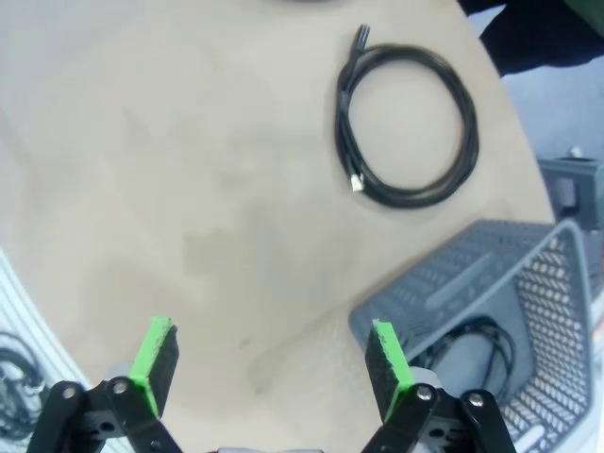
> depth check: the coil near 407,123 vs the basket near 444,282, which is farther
The coil is deeper.
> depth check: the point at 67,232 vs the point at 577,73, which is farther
The point at 577,73 is deeper.
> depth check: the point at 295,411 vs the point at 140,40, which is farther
The point at 295,411 is deeper.
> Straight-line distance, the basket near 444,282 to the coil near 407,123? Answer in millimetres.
approx 162 millimeters
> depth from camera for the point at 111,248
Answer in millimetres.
Around 300 millimeters.
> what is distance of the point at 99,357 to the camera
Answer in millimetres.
Depth: 313 millimeters.
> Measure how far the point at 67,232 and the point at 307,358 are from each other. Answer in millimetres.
Somewhere around 281 millimeters.
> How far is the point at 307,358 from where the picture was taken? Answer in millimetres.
Its depth is about 344 millimeters.
